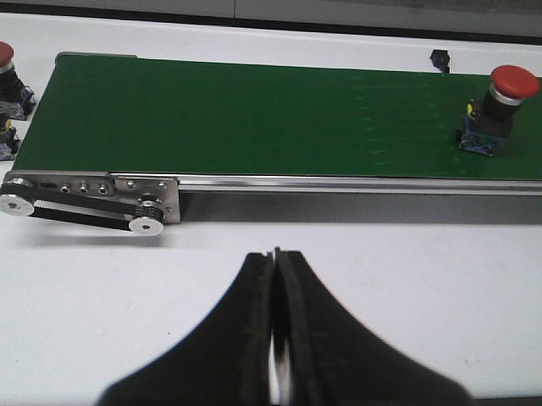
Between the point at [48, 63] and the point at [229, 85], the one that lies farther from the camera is the point at [48, 63].
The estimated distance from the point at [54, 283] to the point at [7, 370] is 0.069 meters.
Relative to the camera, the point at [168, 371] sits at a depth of 0.061 meters.
